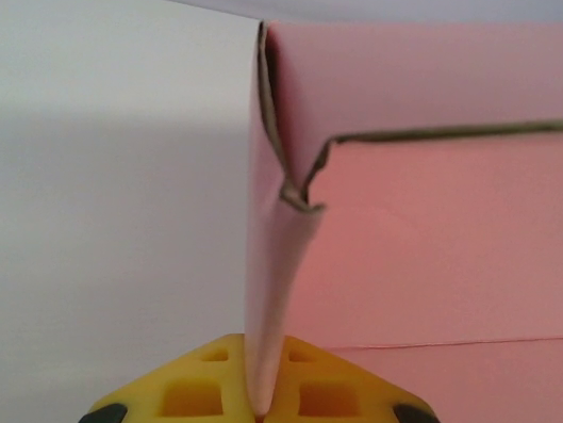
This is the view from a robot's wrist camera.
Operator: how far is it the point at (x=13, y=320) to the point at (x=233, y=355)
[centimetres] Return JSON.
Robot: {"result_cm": 15}
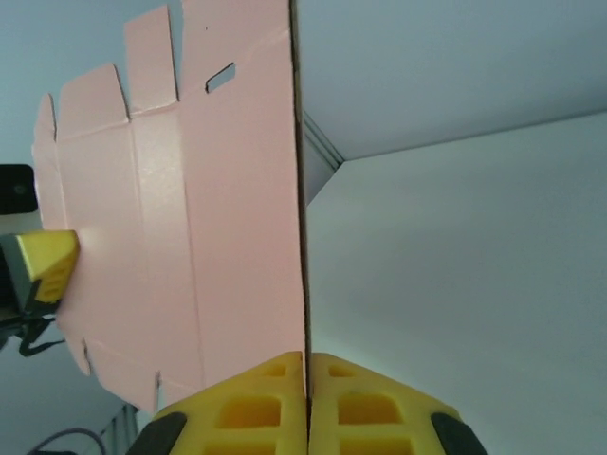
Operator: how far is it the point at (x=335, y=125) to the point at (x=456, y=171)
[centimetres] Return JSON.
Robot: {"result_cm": 40}
